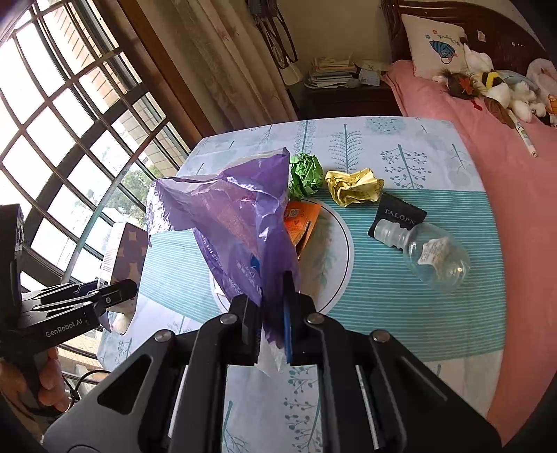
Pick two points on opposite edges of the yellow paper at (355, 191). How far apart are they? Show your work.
Real span ~ 4.1 cm
Opposite edges: (354, 172), (356, 202)
Apparent span = sqrt((356 - 354)**2 + (202 - 172)**2) = 30 px
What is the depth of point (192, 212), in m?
0.104
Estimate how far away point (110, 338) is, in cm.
29.7
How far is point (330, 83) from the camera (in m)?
1.002
